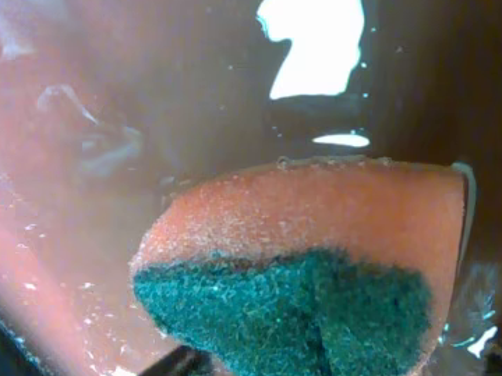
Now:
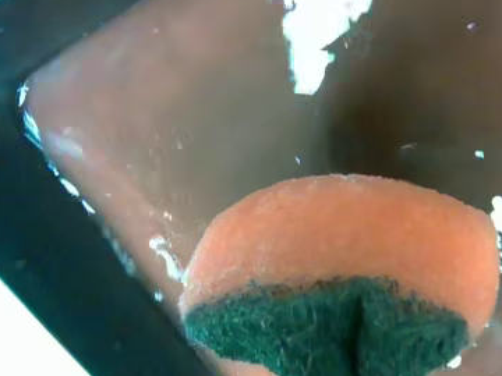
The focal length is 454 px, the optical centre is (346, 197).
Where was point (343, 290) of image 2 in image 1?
moved
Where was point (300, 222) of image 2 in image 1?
moved
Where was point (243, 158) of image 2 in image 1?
hidden
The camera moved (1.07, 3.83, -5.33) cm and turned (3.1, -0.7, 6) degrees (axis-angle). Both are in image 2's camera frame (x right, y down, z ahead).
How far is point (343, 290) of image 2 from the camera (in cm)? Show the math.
In image 1: it moved, so can't triangulate
Depth by eye ~ 7.2 cm
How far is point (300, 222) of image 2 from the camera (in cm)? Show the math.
In image 1: it moved, so can't triangulate
Depth by eye ~ 7.9 cm
